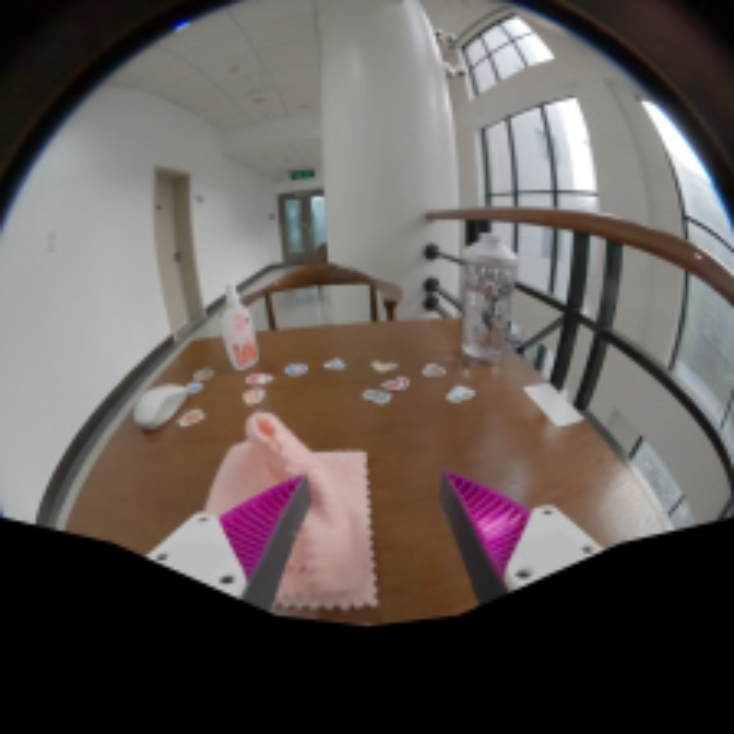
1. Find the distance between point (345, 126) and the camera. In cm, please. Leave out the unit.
120.2
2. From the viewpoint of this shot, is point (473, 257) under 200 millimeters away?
nope
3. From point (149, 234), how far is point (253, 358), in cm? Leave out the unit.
293.1
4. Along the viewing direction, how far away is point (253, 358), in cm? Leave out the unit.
47.4
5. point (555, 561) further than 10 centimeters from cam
nope
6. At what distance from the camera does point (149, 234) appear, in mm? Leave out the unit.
2047
